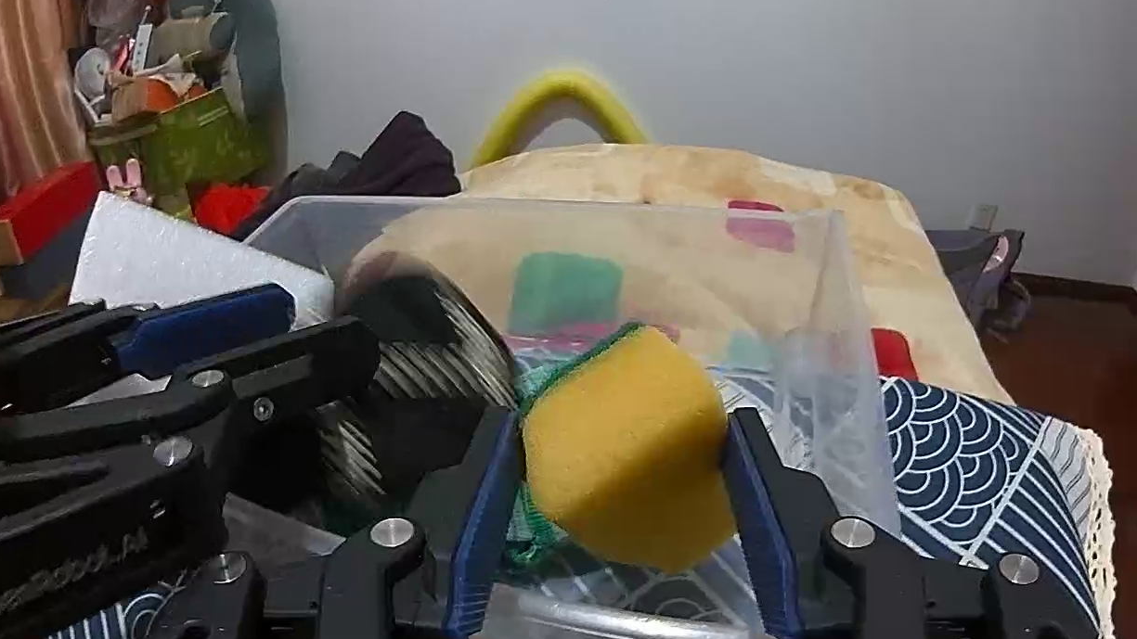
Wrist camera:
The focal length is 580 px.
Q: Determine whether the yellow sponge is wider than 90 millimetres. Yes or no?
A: no
